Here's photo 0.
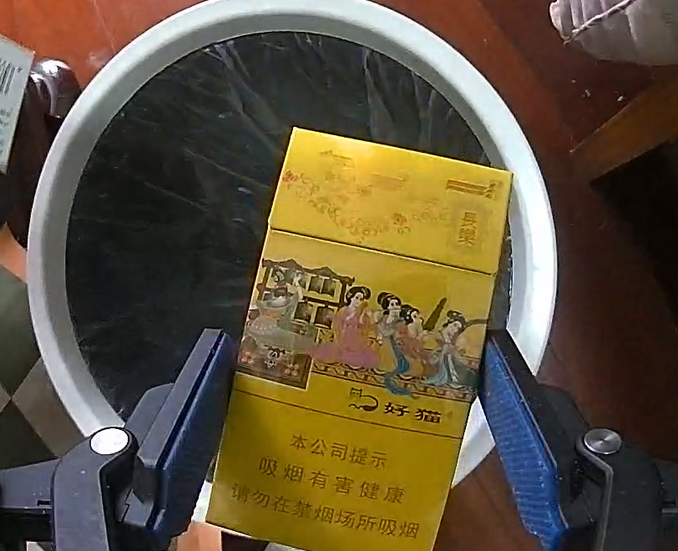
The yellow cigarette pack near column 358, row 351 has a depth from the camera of eleven centimetres.
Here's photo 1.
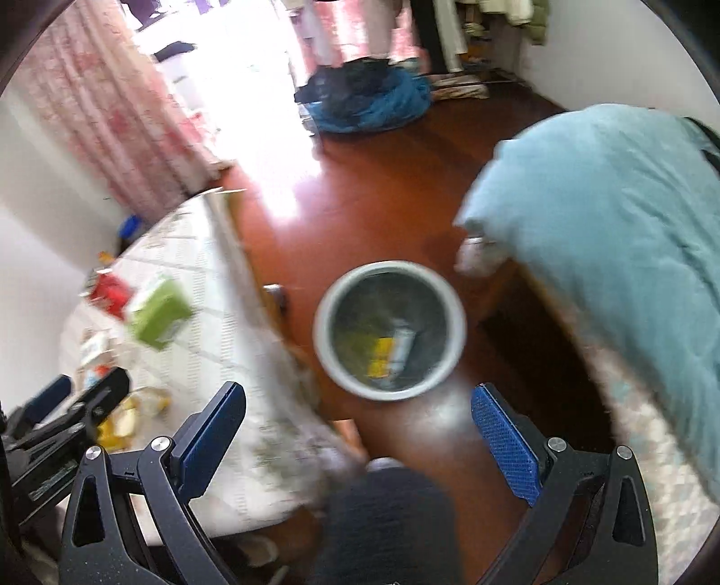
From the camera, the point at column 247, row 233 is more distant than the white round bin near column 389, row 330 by thirty centimetres.
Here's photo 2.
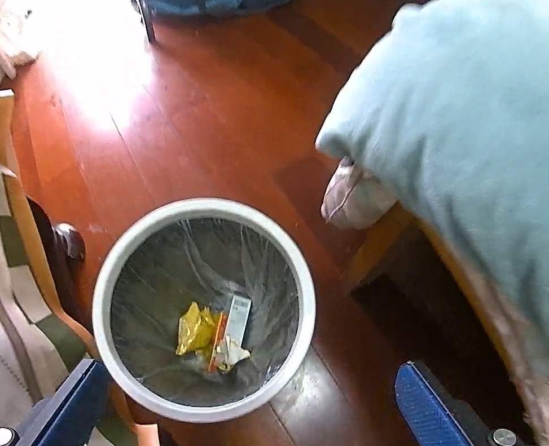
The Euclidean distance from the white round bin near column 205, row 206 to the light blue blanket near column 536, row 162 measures thirty-four centimetres.
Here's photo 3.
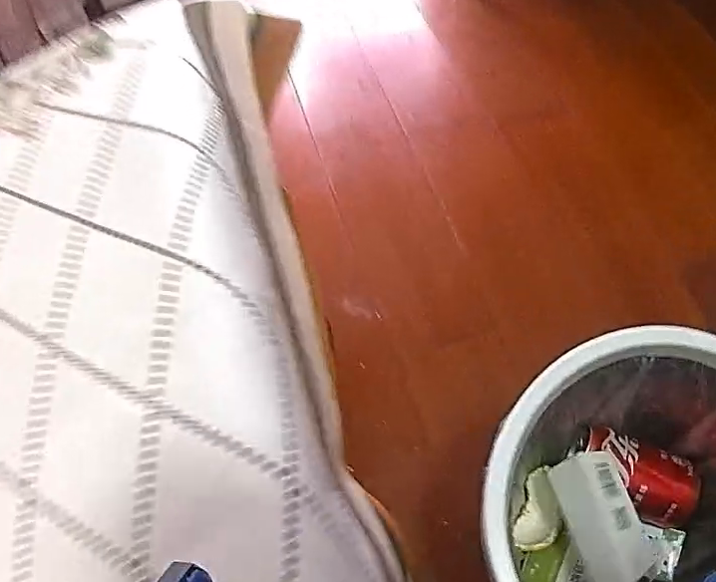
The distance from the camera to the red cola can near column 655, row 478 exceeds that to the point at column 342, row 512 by twenty-two centimetres.
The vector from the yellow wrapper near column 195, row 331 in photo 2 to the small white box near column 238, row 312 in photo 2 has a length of eight centimetres.
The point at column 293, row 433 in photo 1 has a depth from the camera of thirty-one centimetres.
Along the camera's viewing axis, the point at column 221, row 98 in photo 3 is thirty-three centimetres out.
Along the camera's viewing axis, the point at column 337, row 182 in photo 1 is one hundred two centimetres out.
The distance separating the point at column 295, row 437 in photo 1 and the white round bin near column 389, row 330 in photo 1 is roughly forty-three centimetres.
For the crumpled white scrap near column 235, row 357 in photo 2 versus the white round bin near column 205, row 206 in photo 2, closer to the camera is the white round bin.
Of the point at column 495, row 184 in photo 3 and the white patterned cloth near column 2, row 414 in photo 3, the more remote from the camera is the point at column 495, row 184 in photo 3.
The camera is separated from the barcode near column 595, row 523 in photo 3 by forty-two centimetres.
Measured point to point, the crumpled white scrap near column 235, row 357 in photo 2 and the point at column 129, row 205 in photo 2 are forty-one centimetres apart.
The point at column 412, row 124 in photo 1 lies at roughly one hundred thirteen centimetres from the camera.
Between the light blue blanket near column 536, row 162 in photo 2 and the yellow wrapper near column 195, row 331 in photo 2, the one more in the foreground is the light blue blanket.
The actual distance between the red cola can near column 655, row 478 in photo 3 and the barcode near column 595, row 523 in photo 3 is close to seven centimetres.
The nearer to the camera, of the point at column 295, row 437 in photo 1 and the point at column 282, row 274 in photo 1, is the point at column 295, row 437 in photo 1.
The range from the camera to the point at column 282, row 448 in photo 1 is twenty-seven centimetres.
